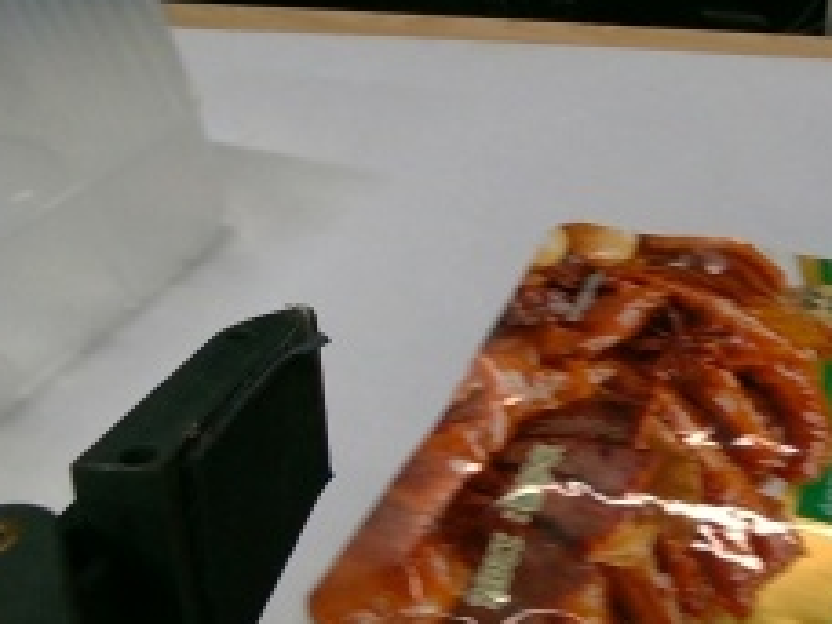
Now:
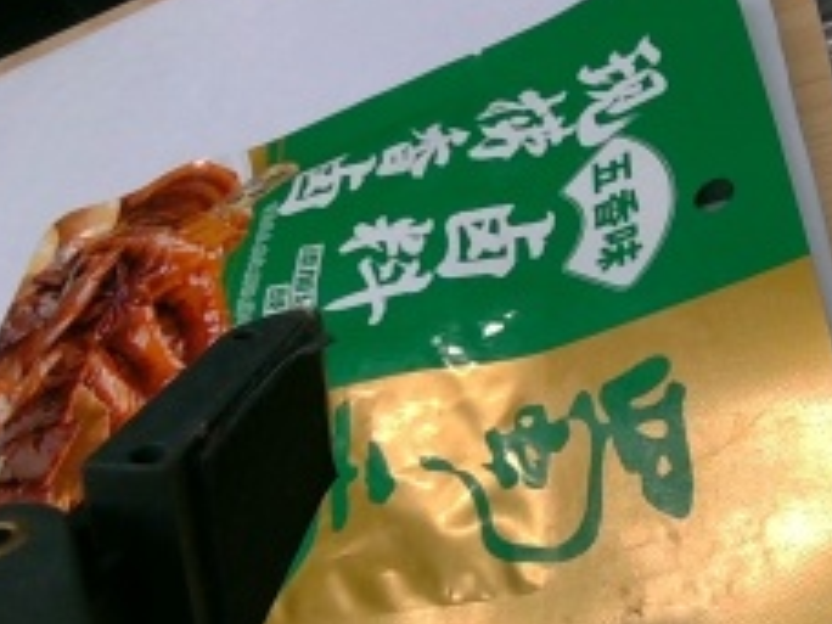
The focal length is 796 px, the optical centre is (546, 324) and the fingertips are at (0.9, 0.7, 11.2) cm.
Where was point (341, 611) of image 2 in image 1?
out of view
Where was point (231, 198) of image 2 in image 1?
[796, 300]
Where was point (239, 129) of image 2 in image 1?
[758, 222]
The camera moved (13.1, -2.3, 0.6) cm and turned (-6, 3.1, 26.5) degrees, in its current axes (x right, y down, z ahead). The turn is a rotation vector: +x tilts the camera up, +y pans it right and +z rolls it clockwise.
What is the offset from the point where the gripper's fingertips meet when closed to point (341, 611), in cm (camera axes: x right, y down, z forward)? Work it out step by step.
Same point in image 1: out of view, so can't triangulate
Depth by eye ≈ 13.4 cm
Right of the camera = (x − centre x) × depth / focal length = (341 − 546) × 13.4 / 796 = -3.5 cm
Down from the camera = (y − centre y) × depth / focal length = (611 − 324) × 13.4 / 796 = 4.8 cm
From the fingertips = (right, down, depth) − fingertips = (-3.5, 4.8, 13.4) − (0.9, 0.7, 11.2) = (-4.4, 4.1, 2.2) cm
Would the fingertips close on that exact spot? no
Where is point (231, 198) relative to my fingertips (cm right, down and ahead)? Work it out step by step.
Same point in image 1: (796, 300)
Lens distortion: small
With the camera's turn undone = (796, 300) rotated by (6, -3.1, -26.5) degrees = (699, 120)
Disparity in x = 699 − 231 = 468 px
Pixels from centre = 699 − 546 = 153 px
Depth = (focal length × move right − pixels from centre × move ahead) / disparity = (796 × 13.1 − 153 × 0.6) / 468 = (10427.6 − 91.8) / 468 = 10335.8 / 468 = 22.1 cm
Right of the camera = (x − centre x) × depth / focal length = (231 − 546) × 22.1 / 796 = -8.7 cm
Down from the camera = (y − centre y) × depth / focal length = (198 − 324) × 22.1 / 796 = -3.5 cm
From the fingertips = (right, down, depth) − fingertips = (-8.7, -3.5, 22.1) − (0.9, 0.7, 11.2) = (-9.6, -4.2, 10.9) cm
Would the fingertips close on that exact spot? no
